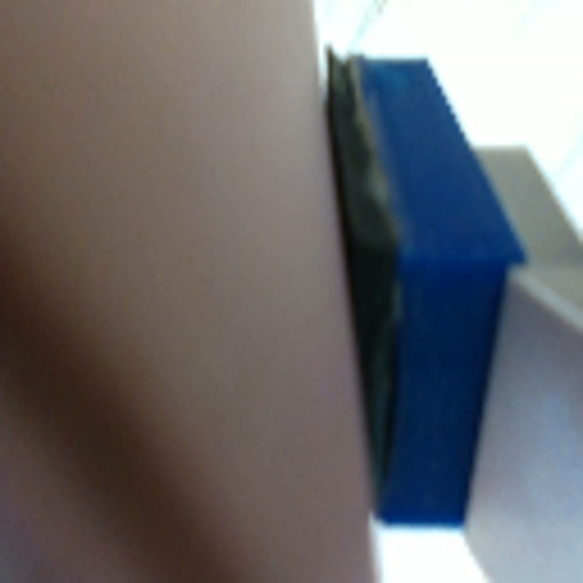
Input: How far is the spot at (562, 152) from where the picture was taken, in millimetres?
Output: 349 millimetres.
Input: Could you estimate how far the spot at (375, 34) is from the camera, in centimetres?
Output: 31.5 centimetres.
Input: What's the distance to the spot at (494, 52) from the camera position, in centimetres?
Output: 32.5 centimetres.
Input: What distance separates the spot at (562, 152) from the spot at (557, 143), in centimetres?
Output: 0.6 centimetres.
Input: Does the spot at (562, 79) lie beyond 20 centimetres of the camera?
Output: Yep.
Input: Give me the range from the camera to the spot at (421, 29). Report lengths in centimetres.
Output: 31.7 centimetres.
